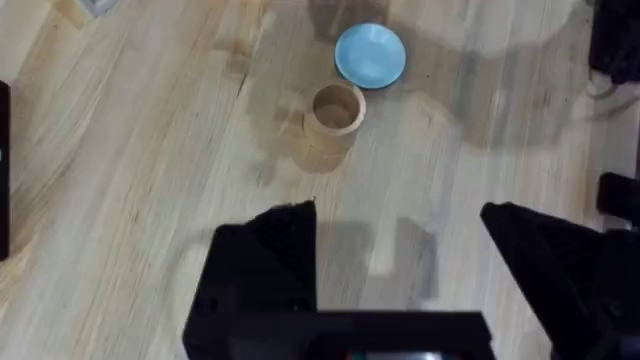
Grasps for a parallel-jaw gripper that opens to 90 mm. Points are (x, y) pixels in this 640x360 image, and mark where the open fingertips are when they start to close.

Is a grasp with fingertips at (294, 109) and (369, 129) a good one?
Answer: Yes

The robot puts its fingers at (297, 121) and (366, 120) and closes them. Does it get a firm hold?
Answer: Yes

